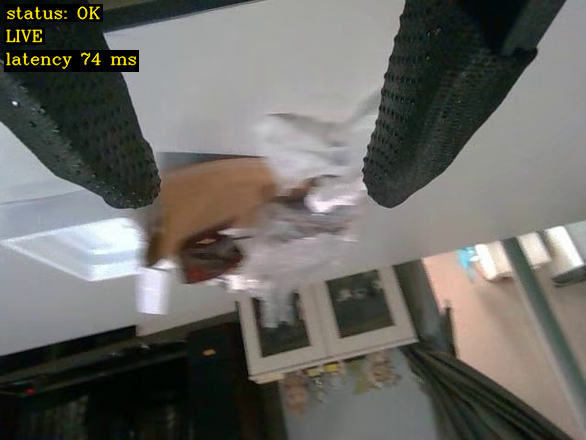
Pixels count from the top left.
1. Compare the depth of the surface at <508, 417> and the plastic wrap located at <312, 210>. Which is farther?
The surface at <508, 417>.
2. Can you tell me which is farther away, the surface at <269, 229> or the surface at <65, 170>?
The surface at <269, 229>.
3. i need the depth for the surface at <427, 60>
About 6.3 cm.
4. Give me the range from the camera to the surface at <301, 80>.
About 23.2 cm.
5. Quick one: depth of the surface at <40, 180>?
About 26.6 cm.
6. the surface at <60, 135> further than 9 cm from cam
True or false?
False.
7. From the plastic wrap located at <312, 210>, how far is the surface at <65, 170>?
About 28.8 cm.
